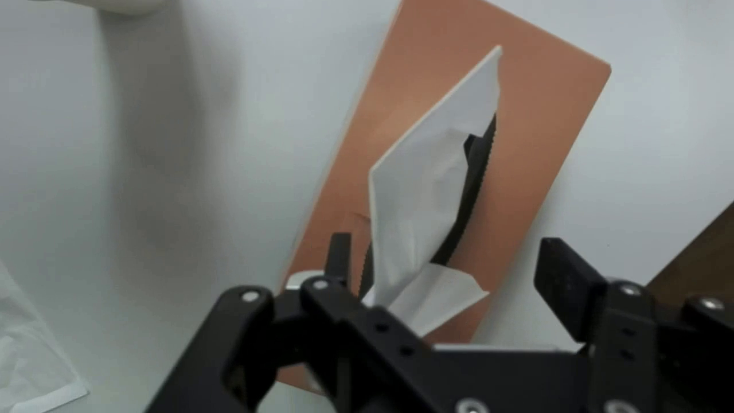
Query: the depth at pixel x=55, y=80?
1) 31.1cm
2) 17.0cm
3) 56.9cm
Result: 1) 31.1cm
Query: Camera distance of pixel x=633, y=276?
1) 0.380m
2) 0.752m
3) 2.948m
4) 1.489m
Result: 1) 0.380m
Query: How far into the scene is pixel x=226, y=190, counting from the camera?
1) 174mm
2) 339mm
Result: 2) 339mm
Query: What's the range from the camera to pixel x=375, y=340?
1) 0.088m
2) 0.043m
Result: 1) 0.088m
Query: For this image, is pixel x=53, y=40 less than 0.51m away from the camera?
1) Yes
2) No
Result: 1) Yes
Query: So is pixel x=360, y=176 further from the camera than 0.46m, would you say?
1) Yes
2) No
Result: 2) No
